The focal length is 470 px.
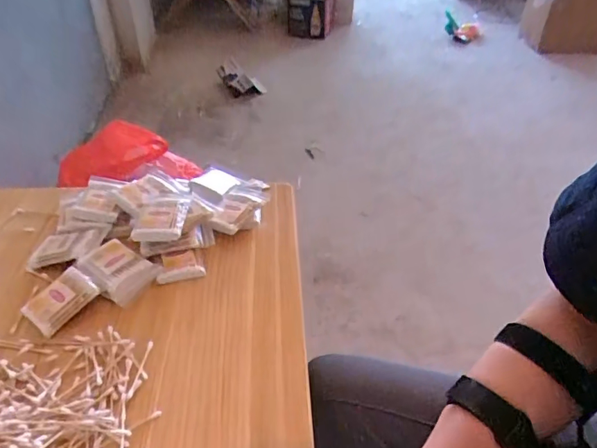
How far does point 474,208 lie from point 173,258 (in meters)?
1.674

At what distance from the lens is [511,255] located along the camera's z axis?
189.1cm

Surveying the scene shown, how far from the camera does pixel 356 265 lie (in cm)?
165.0

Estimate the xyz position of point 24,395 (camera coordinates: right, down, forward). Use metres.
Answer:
(-0.280, 0.176, 0.495)

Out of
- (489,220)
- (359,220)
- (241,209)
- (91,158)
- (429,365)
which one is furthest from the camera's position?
(489,220)

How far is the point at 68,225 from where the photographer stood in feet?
2.216

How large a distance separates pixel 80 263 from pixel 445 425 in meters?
0.479

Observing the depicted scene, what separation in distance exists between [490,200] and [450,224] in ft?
0.885

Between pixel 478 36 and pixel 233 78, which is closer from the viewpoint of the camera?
pixel 233 78

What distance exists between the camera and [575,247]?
34.6 centimetres

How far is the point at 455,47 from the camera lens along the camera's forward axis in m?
2.571

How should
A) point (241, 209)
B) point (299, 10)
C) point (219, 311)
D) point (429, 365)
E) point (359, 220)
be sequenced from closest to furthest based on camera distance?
point (219, 311)
point (241, 209)
point (429, 365)
point (359, 220)
point (299, 10)

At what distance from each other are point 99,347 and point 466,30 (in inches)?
103.97

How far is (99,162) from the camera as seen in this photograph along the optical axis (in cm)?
151.5

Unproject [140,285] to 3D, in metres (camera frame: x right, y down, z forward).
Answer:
(-0.201, 0.078, 0.610)

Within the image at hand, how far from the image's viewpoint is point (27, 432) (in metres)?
0.445

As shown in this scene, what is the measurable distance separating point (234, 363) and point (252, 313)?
0.271 feet

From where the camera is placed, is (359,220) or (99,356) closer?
(99,356)

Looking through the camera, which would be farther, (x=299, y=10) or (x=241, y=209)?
(x=299, y=10)

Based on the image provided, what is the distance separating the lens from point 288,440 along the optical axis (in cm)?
49.0

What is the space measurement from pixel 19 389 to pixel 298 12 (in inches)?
92.91

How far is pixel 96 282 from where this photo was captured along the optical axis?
596 millimetres

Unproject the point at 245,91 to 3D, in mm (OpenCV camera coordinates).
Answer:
(-248, -618, 2216)
